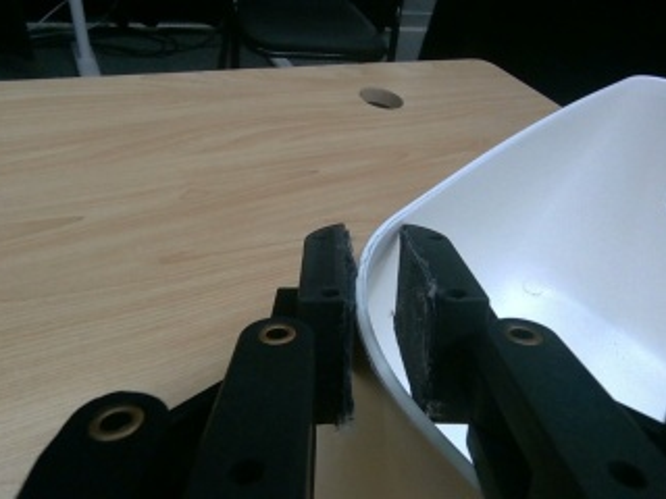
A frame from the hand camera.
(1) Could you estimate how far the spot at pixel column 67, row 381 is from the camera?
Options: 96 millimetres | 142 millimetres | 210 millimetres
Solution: 210 millimetres
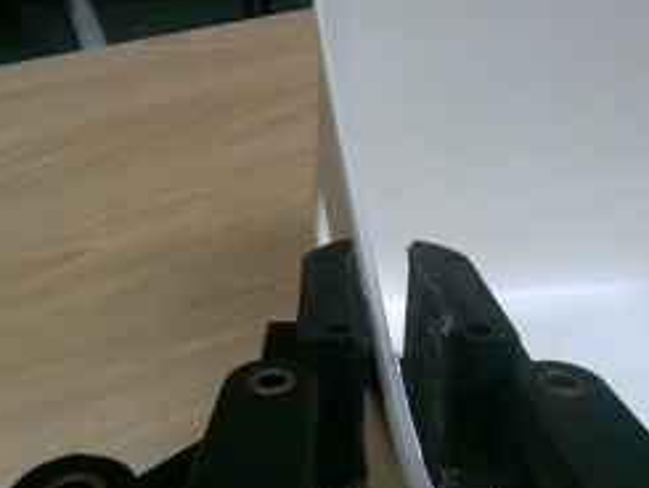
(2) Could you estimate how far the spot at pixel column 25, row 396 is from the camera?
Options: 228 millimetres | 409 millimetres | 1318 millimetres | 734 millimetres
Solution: 228 millimetres
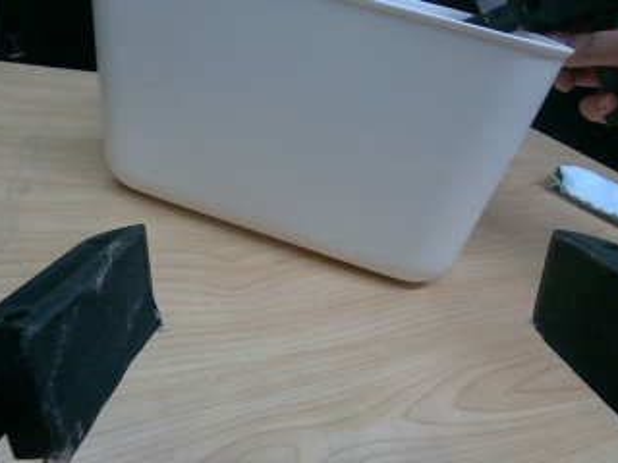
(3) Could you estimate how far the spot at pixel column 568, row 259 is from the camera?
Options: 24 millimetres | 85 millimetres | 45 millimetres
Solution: 85 millimetres
